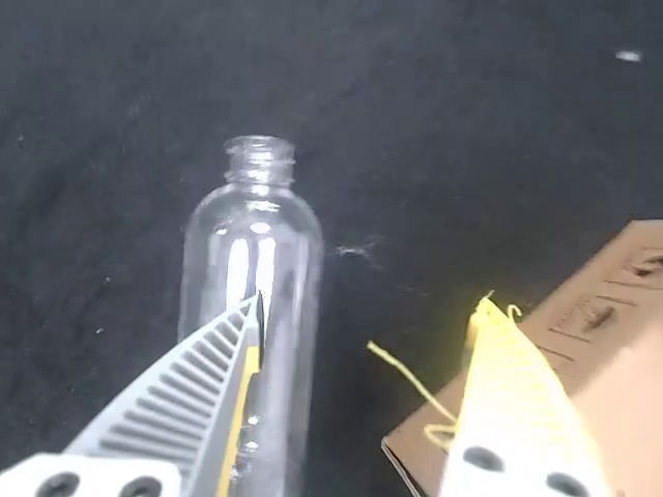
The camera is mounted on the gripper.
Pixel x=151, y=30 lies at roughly 168 millimetres from the camera.
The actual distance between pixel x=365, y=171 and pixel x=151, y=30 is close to 92 millimetres.
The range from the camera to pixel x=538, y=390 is 94 millimetres.
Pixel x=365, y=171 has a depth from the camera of 183 millimetres.
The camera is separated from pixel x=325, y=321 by 183 millimetres.
